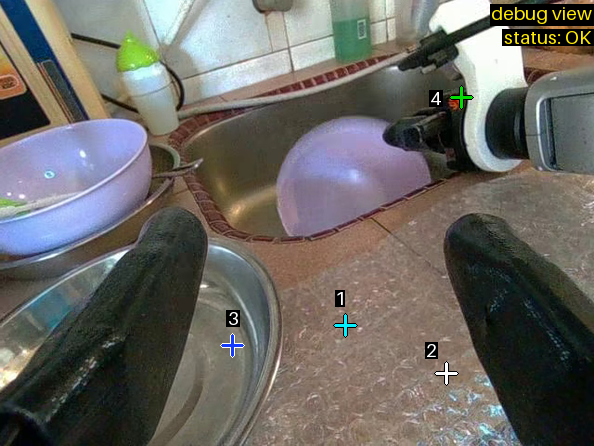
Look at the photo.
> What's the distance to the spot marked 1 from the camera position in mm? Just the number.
194
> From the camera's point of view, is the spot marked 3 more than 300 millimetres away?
No
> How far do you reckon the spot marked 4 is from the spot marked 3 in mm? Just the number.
224
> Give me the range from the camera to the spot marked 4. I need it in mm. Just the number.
262
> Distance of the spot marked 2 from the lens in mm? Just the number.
165
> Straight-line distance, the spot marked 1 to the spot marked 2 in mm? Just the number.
52
